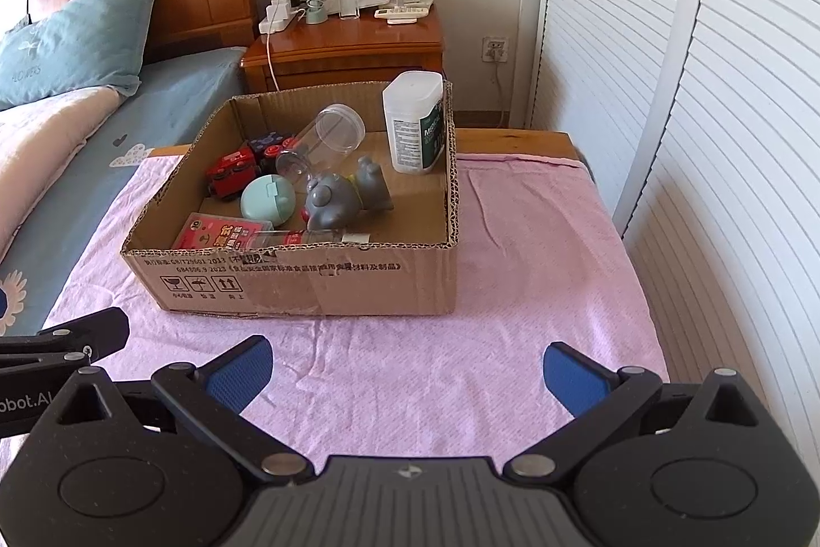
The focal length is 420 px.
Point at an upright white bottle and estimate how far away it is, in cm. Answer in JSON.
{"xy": [415, 122], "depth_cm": 36.0}
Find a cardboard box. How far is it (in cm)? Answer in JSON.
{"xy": [310, 287], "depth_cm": 28.3}
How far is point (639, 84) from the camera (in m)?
0.627
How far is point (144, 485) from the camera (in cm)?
4.4
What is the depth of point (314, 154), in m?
0.368
